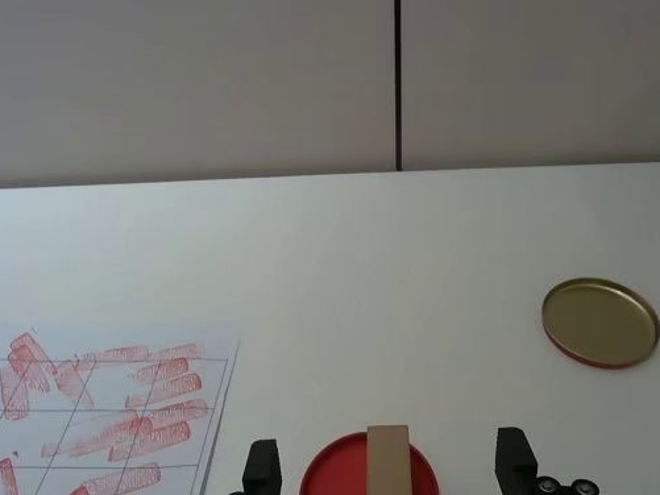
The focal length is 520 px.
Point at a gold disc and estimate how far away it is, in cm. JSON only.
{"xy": [600, 323], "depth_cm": 38.0}
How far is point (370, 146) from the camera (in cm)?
48.6
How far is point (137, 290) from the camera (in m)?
0.40
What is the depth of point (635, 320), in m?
0.38
